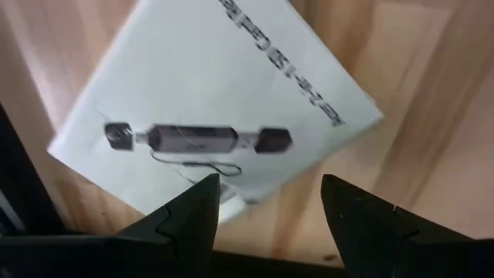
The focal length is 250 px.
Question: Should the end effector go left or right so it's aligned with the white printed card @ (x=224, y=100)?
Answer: left

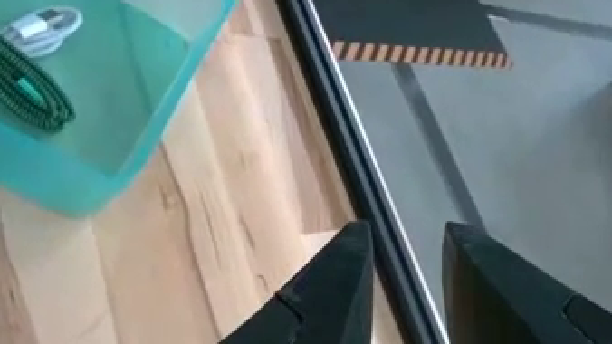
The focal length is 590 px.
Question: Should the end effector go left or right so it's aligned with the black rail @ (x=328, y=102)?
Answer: left

